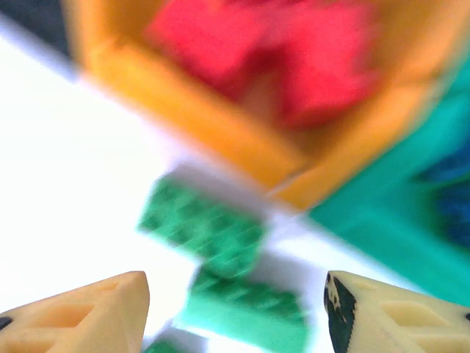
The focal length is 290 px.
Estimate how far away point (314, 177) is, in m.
0.111
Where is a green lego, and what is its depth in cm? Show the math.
Location: (258, 315)
Opposite edges: (188, 295), (308, 329)
Apparent size = sqrt((308 - 188)^2 + (329 - 295)^2) = 125 px
Actual size: about 5.9 cm
Distance from the camera = focal length * actual size / apparent size = 290 * 5.9 / 125 = 13.7 cm
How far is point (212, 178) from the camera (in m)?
0.166
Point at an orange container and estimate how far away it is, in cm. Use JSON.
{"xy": [313, 161], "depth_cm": 11.5}
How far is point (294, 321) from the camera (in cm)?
13.6
